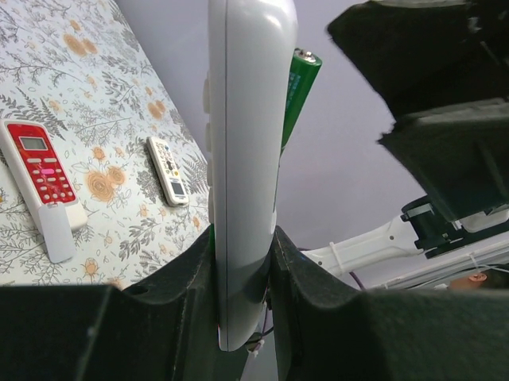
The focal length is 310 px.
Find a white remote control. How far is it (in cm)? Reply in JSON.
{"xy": [160, 151], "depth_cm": 55.2}
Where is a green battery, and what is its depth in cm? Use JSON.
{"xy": [305, 67], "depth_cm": 8.3}
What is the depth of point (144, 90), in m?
0.65
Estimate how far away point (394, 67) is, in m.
0.14
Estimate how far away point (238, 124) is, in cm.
7.2
